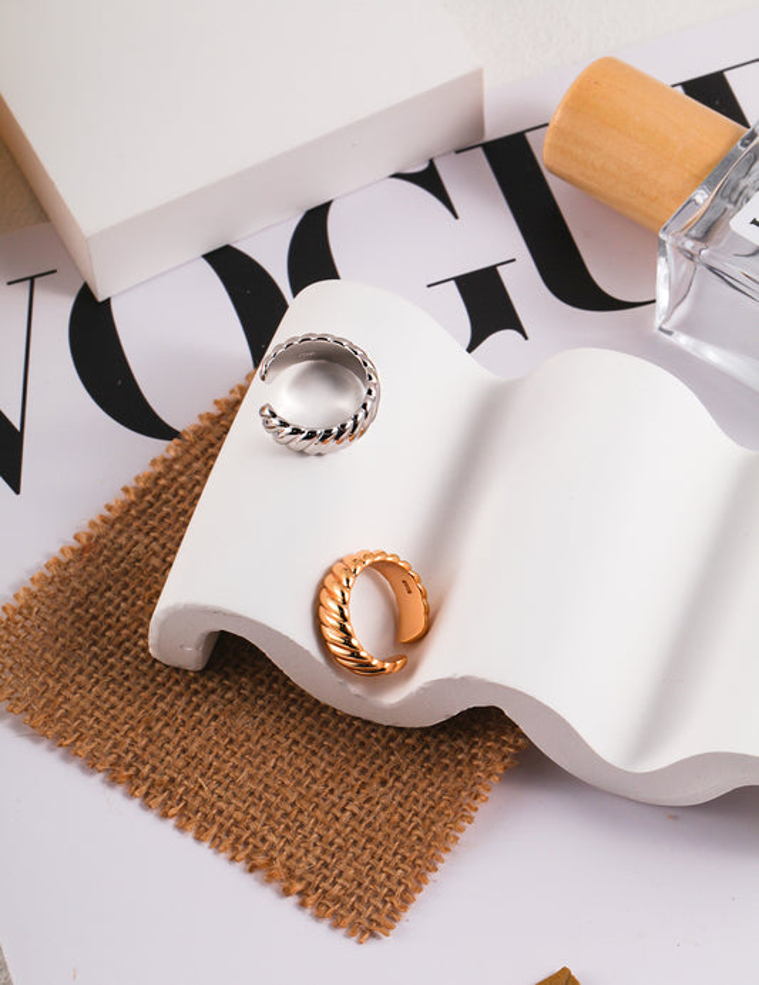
Please report the distance between the lens and the spot at x=537, y=426. In mm, please. Roughly is fine. Tell me briefly.
=> Estimated at 332 mm.
how far away is the wooden bottle cap located at x=635, y=141 from the camera in this shot
In mm, please. Roughly is fine. Answer in a sentence.
=> That's 368 mm.
Which of the gold jewelry located at x=342, y=610 or the spot at x=477, y=243 is the shorter distance from the camera? Answer in a sentence.
=> That would be the gold jewelry located at x=342, y=610.
